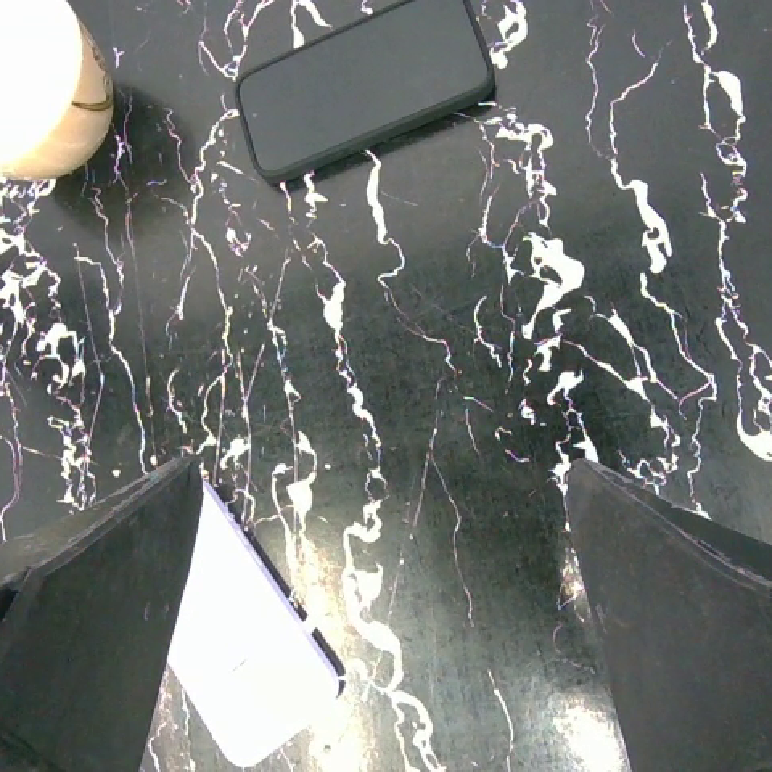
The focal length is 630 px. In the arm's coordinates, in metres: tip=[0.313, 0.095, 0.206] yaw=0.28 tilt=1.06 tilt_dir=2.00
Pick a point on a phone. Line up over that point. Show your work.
Phone: pixel (409, 65)
Where the gripper would land: (480, 489)
Gap right in the image ≈ -0.031 m
Gap up in the image ≈ 0.242 m
Image right, in the arm's axes = (cos(yaw), sin(yaw)) = (cos(0.28), sin(0.28)) = (0.961, 0.276)
Image up, in the arm's axes = (-sin(yaw), cos(yaw)) = (-0.276, 0.961)
Move = gap right × image right + gap up × image up = -0.031 × (0.961, 0.276) + 0.242 × (-0.276, 0.961) = (-0.097, 0.224) m
Target = tip + move = (0.313, 0.095) + (-0.097, 0.224) = (0.216, 0.319) m
Distance to move = √((-0.097)² + 0.224²) = 0.244 m
Already lined up (within 0.02 m)? 0.244 ≥ 0.02, so no
